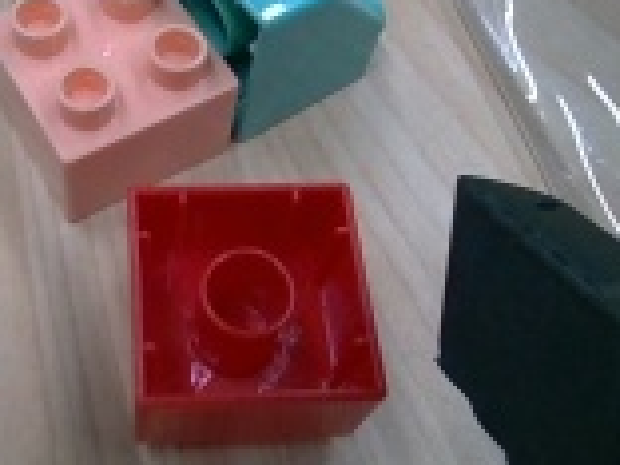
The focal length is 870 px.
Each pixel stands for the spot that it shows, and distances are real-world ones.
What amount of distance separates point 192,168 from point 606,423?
88 millimetres

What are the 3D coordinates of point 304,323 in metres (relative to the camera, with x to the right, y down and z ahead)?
(-0.001, 0.013, 0.125)

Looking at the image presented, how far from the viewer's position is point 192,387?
12.1cm

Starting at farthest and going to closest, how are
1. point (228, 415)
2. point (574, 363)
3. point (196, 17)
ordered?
1. point (196, 17)
2. point (228, 415)
3. point (574, 363)

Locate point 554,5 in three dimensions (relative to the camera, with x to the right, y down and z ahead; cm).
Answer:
(4.8, -4.6, 18.2)

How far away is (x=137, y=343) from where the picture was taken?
0.360ft

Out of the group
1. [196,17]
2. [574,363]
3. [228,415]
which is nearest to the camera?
[574,363]

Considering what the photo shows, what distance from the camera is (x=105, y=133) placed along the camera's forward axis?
0.418 ft

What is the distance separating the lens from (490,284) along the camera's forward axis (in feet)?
0.312

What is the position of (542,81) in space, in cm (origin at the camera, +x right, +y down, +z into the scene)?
(4.3, -2.9, 17.2)

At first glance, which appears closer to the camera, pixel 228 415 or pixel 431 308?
pixel 228 415

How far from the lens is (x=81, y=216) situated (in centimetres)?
14.0

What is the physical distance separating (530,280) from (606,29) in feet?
0.360

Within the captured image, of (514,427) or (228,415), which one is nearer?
(514,427)

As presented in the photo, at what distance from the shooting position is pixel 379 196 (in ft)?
0.506

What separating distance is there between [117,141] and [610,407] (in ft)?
0.256

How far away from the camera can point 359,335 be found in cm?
10.8

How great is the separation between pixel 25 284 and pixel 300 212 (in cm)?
4.5

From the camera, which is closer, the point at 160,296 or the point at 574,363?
the point at 574,363

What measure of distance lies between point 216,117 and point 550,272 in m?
0.070

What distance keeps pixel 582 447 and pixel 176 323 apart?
5.9 cm

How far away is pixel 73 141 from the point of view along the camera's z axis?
12.6 cm

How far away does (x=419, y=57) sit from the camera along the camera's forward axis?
0.170 meters
